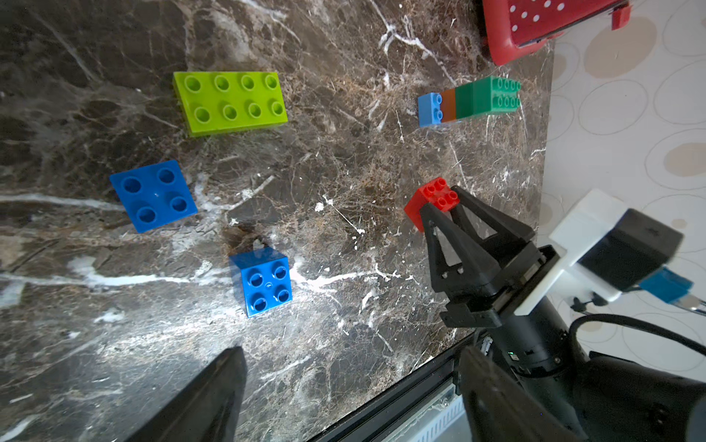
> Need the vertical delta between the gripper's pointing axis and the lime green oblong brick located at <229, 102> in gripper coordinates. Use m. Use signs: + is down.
-0.080
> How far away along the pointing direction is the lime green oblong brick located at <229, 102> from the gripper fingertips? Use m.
0.111
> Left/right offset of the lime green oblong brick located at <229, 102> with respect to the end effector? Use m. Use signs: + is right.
-0.077
